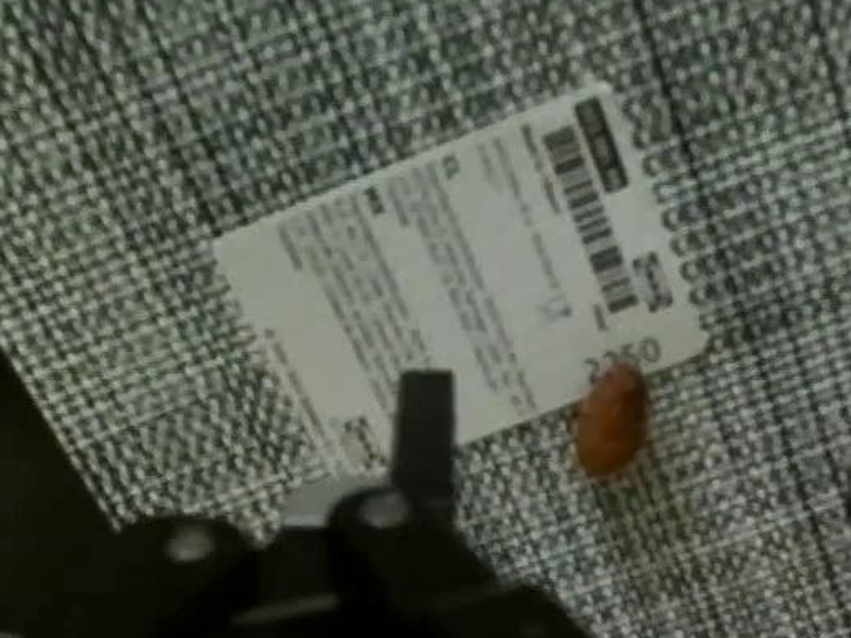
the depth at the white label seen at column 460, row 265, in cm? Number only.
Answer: 17.8
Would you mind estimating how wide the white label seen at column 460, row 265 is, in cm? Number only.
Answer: 6.3
